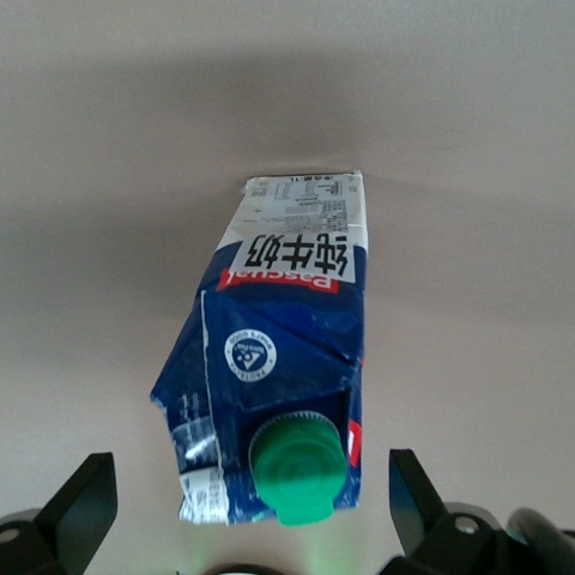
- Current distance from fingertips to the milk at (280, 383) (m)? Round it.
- 0.04 metres
